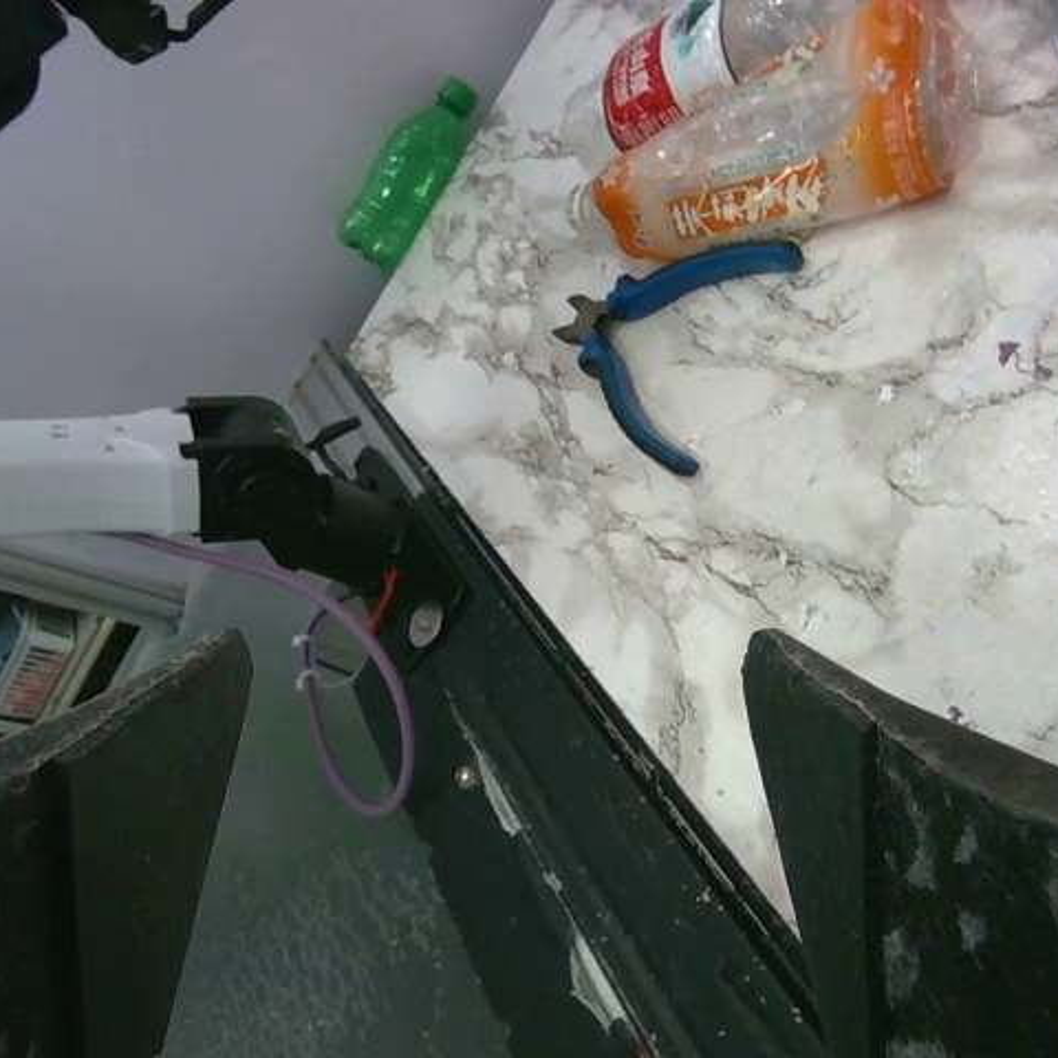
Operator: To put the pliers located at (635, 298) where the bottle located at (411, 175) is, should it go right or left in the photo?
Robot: Left
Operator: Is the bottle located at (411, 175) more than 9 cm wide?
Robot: No
